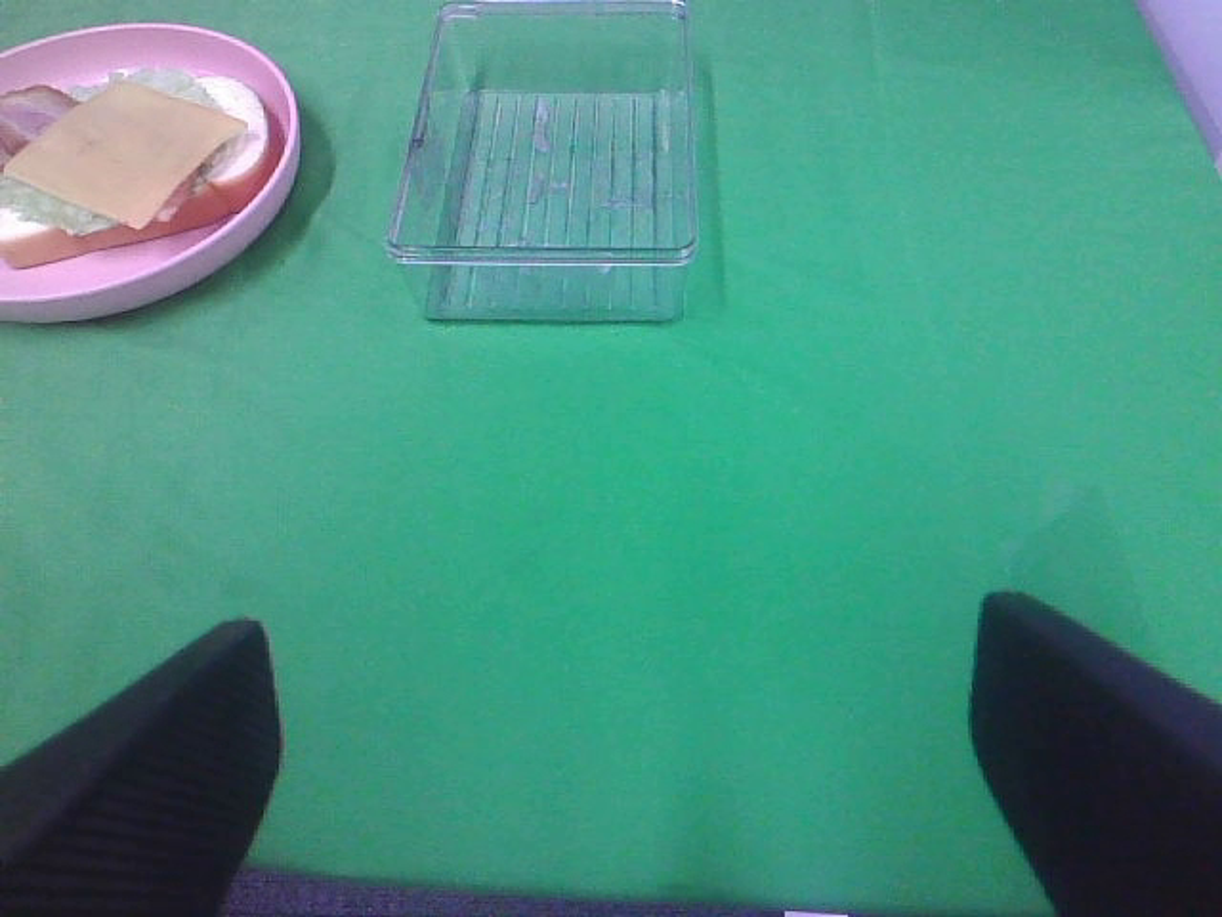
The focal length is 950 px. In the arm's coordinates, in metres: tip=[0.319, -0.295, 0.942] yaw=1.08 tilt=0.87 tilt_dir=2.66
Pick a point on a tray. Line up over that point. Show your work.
Tray: pixel (545, 172)
Where the gripper would land: (607, 844)
Offset right in the image ≈ -0.029 m
Offset up in the image ≈ 0.327 m
Image right, in the arm's axes = (cos(yaw), sin(yaw)) = (cos(1.08), sin(1.08)) = (0.471, 0.882)
Image up, in the arm's axes = (-sin(yaw), cos(yaw)) = (-0.882, 0.471)
Move = offset right × image right + offset up × image up = -0.029 × (0.471, 0.882) + 0.327 × (-0.882, 0.471) = (-0.302, 0.128) m
New position = tip + move = (0.319, -0.295) + (-0.302, 0.128) = (0.017, -0.167) m
Distance to move = √((-0.302)² + 0.128²) = 0.328 m
Lined up before the move (within 0.02 m)? 0.328 ≥ 0.02, so no
